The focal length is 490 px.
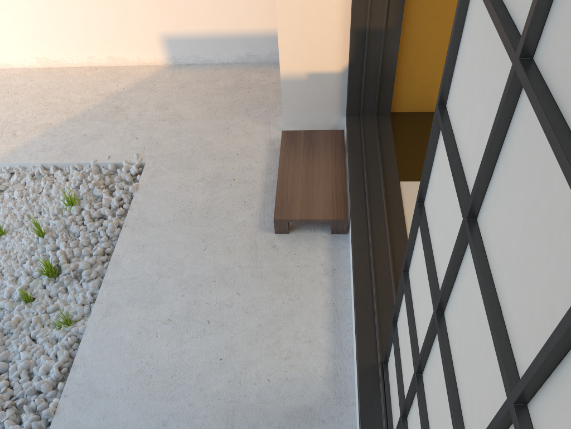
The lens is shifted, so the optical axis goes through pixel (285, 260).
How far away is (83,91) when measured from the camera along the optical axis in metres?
3.35

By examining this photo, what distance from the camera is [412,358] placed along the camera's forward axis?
129 centimetres

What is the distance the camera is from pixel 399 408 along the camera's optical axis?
54.9 inches

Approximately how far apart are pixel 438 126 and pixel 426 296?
376 millimetres

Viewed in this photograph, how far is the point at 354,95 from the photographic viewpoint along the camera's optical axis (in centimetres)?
268

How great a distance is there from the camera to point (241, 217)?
250cm

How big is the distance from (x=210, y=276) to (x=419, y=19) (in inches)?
62.7

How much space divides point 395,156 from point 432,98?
47 cm

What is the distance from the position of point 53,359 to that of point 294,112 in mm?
1793

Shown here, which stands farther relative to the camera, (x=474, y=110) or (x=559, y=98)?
(x=474, y=110)

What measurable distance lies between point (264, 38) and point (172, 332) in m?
2.22

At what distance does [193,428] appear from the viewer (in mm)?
1811

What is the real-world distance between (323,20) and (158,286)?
4.95 ft

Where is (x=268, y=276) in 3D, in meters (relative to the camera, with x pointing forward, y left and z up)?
(2.25, 0.08, -0.07)

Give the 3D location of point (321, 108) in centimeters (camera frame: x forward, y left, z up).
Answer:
(279, -20, 87)

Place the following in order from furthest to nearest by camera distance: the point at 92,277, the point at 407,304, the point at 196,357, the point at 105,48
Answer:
the point at 105,48 > the point at 92,277 > the point at 196,357 > the point at 407,304

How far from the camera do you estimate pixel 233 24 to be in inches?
129

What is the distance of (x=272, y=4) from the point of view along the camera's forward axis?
316 centimetres

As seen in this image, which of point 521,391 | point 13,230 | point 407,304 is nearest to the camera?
point 521,391

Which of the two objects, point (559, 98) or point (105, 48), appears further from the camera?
point (105, 48)

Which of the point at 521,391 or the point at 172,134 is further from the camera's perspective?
the point at 172,134

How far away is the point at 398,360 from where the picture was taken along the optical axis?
147 cm

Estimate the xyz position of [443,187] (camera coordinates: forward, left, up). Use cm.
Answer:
(98, -31, 15)
